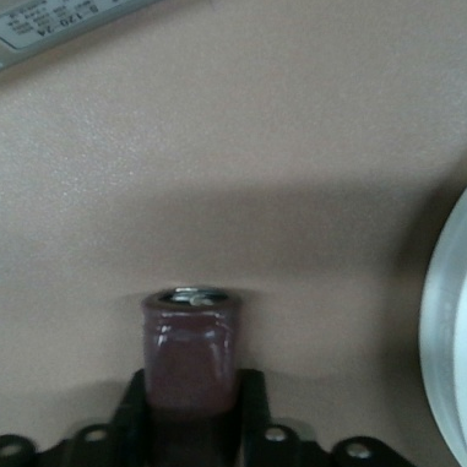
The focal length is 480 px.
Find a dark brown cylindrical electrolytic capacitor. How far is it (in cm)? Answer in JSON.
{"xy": [190, 321], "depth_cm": 13.0}
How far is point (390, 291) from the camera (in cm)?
15.5
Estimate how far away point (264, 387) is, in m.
0.149
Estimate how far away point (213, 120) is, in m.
0.151
